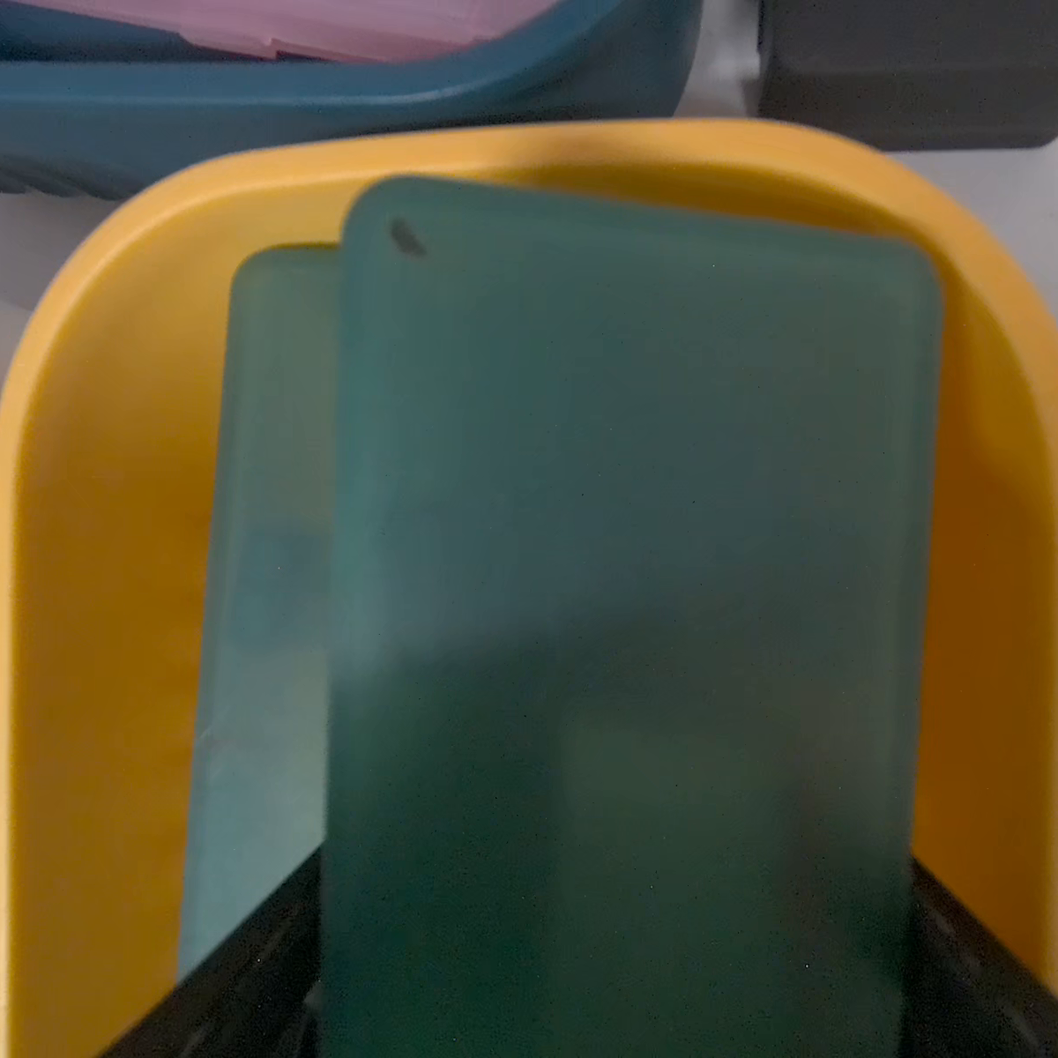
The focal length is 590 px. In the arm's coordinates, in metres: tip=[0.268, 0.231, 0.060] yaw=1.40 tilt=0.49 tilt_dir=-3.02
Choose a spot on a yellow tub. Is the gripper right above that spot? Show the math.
Yellow tub: pixel (107, 548)
Spot straight below the gripper: (638, 747)
Error right in the picture: about -0.089 m
Error up in the picture: about 0.046 m
Picture right, in the arm's axes = (cos(yaw), sin(yaw)) = (cos(1.40), sin(1.40)) = (0.170, 0.985)
Picture up, in the arm's axes = (-sin(yaw), cos(yaw)) = (-0.985, 0.170)
Move = error right * picture right + error up * picture up = -0.089 * (0.170, 0.985) + 0.046 * (-0.985, 0.170) = (-0.060, -0.080) m
Goal = tip + move = (0.268, 0.231) + (-0.060, -0.080) = (0.208, 0.151) m
Length of the move = sqrt((-0.060)^2 + (-0.080)^2) = 0.100 m
Lined up (within 0.02 m)? 0.100 >= 0.02, so no
